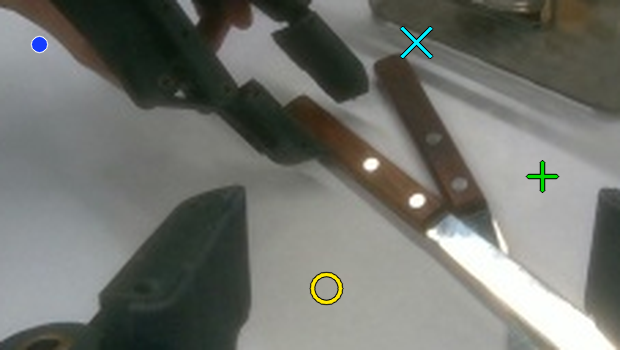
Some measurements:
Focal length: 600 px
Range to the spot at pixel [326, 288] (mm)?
214
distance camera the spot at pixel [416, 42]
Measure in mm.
294
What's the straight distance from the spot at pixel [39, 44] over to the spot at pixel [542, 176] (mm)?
324
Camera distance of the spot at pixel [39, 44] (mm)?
395
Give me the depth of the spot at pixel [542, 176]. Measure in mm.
219
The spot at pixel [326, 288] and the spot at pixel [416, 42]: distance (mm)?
142
